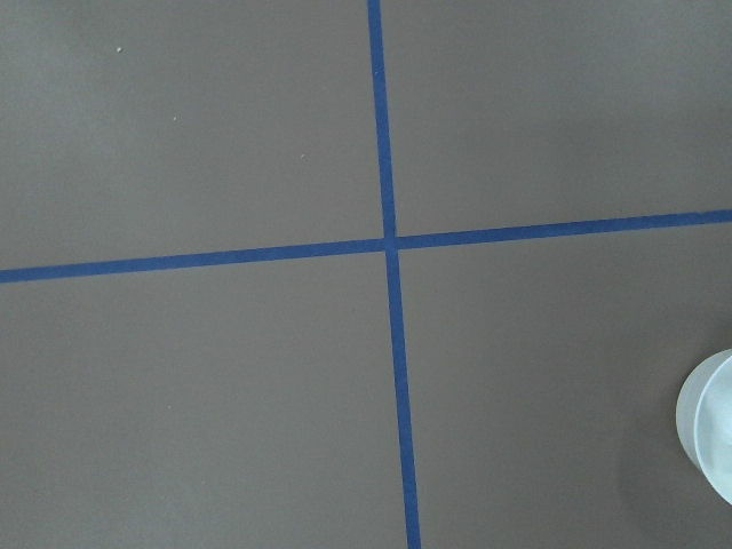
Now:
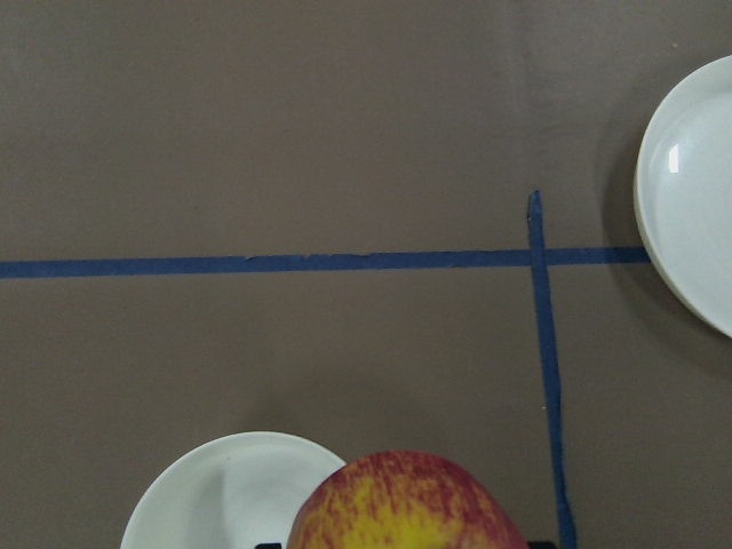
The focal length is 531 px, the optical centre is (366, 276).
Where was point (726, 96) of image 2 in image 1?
out of view
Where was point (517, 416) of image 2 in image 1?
out of view
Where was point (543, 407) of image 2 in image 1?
out of view
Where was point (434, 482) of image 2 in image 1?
out of view
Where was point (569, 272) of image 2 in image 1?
out of view
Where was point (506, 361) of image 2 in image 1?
out of view
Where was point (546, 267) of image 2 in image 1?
out of view
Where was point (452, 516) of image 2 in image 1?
out of view
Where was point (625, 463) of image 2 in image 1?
out of view
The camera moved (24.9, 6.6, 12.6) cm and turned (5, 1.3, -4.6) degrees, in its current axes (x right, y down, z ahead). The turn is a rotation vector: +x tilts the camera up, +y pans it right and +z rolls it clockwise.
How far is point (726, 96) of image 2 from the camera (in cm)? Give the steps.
Same point in image 1: out of view, so can't triangulate
Depth by eye ≈ 30.7 cm
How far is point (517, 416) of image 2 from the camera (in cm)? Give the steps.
Same point in image 1: out of view, so can't triangulate
Depth by eye ≈ 27.8 cm
